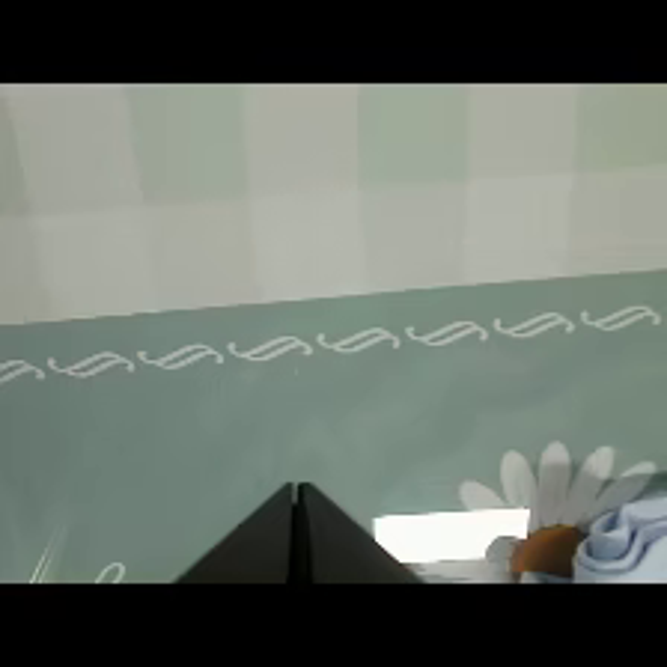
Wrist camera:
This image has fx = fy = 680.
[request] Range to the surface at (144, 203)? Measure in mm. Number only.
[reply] 269
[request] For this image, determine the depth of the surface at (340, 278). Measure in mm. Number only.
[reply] 286
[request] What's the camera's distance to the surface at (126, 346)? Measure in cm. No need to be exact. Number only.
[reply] 29
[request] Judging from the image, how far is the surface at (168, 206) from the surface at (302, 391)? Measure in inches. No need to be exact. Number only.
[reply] 4
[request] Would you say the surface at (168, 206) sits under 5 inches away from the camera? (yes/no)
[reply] No.
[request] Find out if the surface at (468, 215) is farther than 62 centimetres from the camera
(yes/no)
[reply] No.
